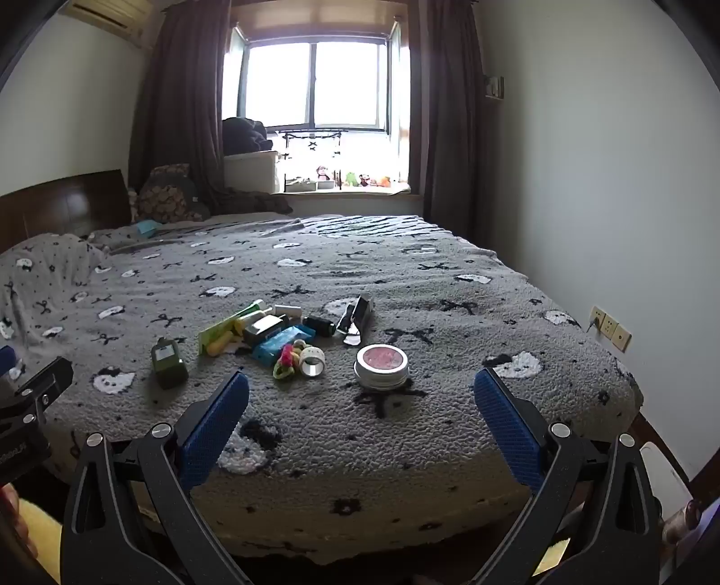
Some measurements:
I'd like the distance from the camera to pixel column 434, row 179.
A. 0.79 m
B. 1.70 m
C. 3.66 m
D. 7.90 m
B.

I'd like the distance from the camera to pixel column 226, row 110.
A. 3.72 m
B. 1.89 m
B.

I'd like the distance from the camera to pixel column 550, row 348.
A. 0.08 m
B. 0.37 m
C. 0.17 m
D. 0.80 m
B.

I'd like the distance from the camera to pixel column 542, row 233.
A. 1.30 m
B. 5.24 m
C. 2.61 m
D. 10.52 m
A.

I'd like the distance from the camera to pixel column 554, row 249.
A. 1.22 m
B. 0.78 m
A.

